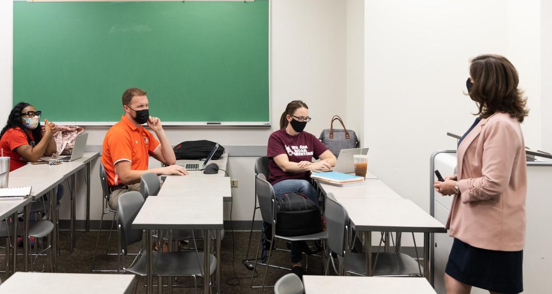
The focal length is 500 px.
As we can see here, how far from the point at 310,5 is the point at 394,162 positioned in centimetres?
178

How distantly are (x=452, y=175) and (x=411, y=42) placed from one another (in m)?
2.01

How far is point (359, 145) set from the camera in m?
4.48

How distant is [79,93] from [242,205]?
6.43ft

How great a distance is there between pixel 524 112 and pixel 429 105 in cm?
205

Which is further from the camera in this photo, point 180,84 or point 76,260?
point 180,84

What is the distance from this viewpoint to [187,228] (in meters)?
2.36

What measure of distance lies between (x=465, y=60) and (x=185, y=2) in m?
2.61

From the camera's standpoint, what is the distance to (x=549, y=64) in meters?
3.65

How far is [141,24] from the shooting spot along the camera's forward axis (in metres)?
4.78

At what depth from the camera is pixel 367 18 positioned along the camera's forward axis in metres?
4.14

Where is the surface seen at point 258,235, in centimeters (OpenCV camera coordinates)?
(-17, 87, 487)

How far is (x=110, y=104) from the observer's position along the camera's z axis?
15.8 ft

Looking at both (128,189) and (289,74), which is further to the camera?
(289,74)

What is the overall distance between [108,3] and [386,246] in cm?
344

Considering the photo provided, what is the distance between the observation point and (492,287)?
7.25 feet

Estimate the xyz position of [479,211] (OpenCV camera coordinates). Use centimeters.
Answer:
(88, 28, 220)

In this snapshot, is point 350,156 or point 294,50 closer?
point 350,156

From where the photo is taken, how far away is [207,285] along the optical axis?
8.28 feet

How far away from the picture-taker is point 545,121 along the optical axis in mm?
3656

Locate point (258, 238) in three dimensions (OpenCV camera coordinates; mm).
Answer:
(-171, 881, 4781)
